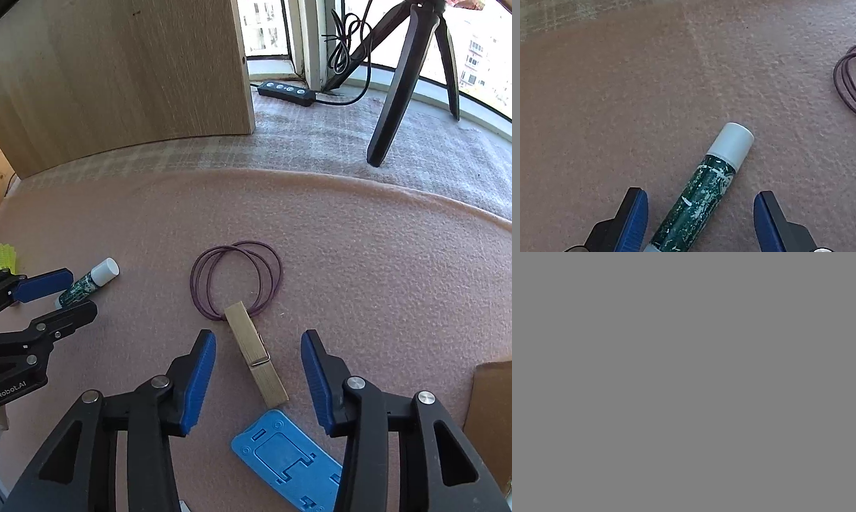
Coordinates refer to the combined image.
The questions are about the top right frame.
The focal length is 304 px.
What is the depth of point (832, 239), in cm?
12.6
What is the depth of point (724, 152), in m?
0.126
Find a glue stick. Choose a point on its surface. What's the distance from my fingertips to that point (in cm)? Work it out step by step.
Where the fingertips would meet: pixel (699, 194), depth ≈ 13.1 cm
Glue stick: pixel (699, 200), depth ≈ 11.7 cm
Ahead = object depth − fingertip depth = 11.7 − 13.1 = -1.4 cm
Right of the fingertips ≈ 0.0 cm
Down from the fingertips ≈ -0.2 cm
Straight-line distance = √(ahead² + right² + down²) = √((-1.4)² + 0.0² + (-0.2)²) = 1.4 cm
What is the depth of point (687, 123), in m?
0.147
